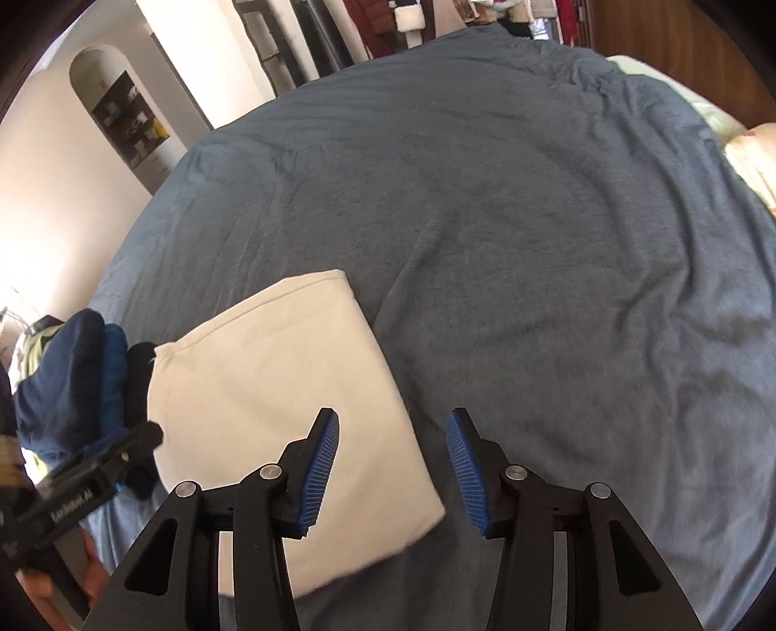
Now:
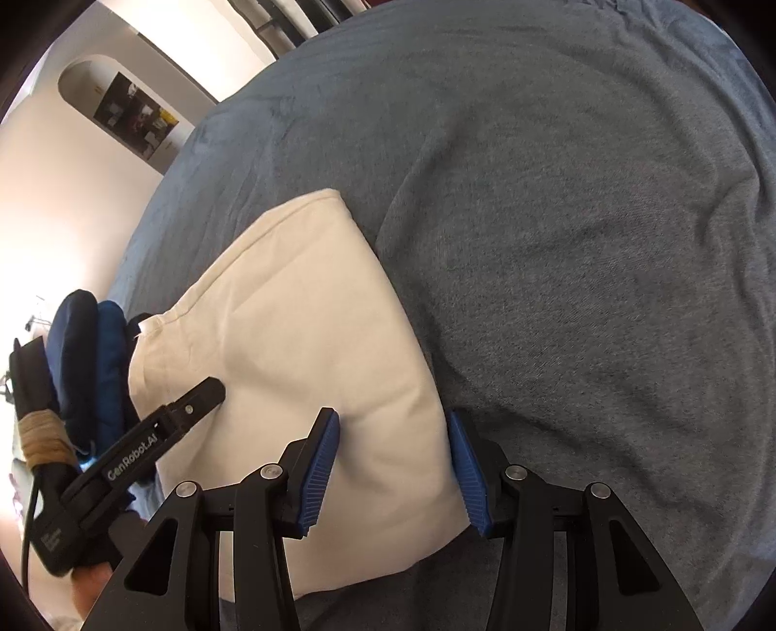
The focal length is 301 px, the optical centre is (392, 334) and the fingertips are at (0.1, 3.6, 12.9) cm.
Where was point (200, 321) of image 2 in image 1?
[209, 355]
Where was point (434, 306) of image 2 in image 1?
[417, 375]
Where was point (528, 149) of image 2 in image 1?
[495, 256]
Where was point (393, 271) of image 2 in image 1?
[386, 344]
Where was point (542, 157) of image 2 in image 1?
[504, 263]
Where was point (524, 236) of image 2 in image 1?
[483, 329]
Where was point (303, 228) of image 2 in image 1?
[315, 298]
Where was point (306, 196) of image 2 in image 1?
[319, 273]
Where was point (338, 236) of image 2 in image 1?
[343, 311]
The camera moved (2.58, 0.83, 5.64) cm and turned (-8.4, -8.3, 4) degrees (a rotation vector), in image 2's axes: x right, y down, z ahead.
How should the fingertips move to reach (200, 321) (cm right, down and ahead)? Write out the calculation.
Match in image 1: (209, 355)
Lens distortion: too large to triangulate
Estimated depth ≈ 17.4 cm
Right of the camera ≈ -13.0 cm
Down from the camera ≈ -0.8 cm
Offset = (right, down, depth) − fingertips = (-13.0, -0.8, 17.4) − (0.1, 3.6, 12.9) = (-13.1, -4.4, 4.5) cm
Is that point where the fingertips would close? no
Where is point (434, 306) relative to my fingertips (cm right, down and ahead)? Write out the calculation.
Match in image 1: (417, 375)
Lens distortion: small
Without the rotation = (417, 375) rotated by (8.4, 8.3, -4) degrees = (463, 328)
Disparity in x = 463 − 434 = 29 px
Pixels from centre = 463 − 392 = 71 px
Depth = (focal length × move right − pixels from centre × move ahead) ÷ disparity = (301 × 2.58 − 71 × 5.64) ÷ 29 = (776.58 − 400.44) ÷ 29 = 376.14 ÷ 29 = 13.0 cm
Right of the camera = (x − centre x) × depth ÷ focal length = (434 − 392) × 13.0 ÷ 301 = 1.8 cm
Down from the camera = (y − centre y) × depth ÷ focal length = (306 − 334) × 13.0 ÷ 301 = -1.2 cm
Offset = (right, down, depth) − fingertips = (1.8, -1.2, 13.0) − (0.1, 3.6, 12.9) = (1.7, -4.8, 0.1) cm
Is that point where the fingertips would close? no
